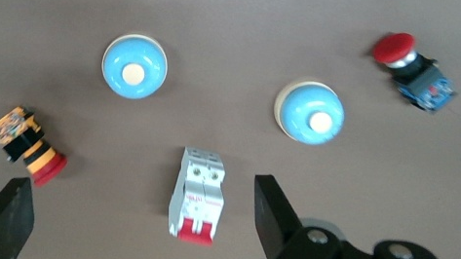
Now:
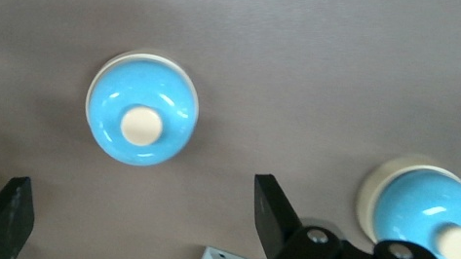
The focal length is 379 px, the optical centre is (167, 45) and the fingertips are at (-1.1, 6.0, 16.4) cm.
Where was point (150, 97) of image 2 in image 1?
[137, 58]
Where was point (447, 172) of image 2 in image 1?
[322, 85]
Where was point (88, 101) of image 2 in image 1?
[103, 65]
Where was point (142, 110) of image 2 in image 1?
[133, 65]
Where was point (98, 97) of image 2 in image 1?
[108, 62]
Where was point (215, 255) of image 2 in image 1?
[190, 150]
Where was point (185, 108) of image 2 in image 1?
[158, 64]
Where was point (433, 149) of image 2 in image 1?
[317, 72]
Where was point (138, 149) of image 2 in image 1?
[134, 88]
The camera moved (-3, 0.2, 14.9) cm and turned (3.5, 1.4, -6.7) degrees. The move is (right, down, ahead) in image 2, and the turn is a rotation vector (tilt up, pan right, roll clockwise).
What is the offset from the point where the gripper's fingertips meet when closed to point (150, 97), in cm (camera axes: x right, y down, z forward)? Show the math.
Same point in image 1: (137, 58)
Lens distortion: small, but the parallax is too slight for a reliable depth
Depth ≈ 19.0 cm
Right of the camera = (x - centre x) · depth / focal length = (150 - 167) · 19.0 / 379 = -0.9 cm
Down from the camera = (y - centre y) · depth / focal length = (97 - 45) · 19.0 / 379 = 2.6 cm
Offset = (right, down, depth) - fingertips = (-0.9, 2.6, 19.0) - (-1.1, 6.0, 16.4) = (0.2, -3.4, 2.6) cm
If I closed now, would that point be between the fingertips? no
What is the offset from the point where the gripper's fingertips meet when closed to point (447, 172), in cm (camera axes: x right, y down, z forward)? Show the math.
Same point in image 1: (322, 85)
Lens distortion: small
Without the rotation = (322, 85) rotated by (-3.5, -1.4, 6.7) degrees = (306, 125)
Shift in x = 306 - 447 = -141 px
Pixels from centre = 306 - 167 = 139 px
Depth = (focal length · move right - pixels from centre · move ahead) / shift = (379 · (-3) - 139 · 14.9) / (-141) = (-1137 - 2071.1) / (-141) = -3208.1 / (-141) = 22.8 cm
Right of the camera ≈ 17.1 cm
Down from the camera ≈ 7.8 cm
Offset = (right, down, depth) - fingertips = (17.1, 7.8, 22.8) - (-1.1, 6.0, 16.4) = (18.2, 1.8, 6.4) cm
If I closed now, would that point be between the fingertips? no
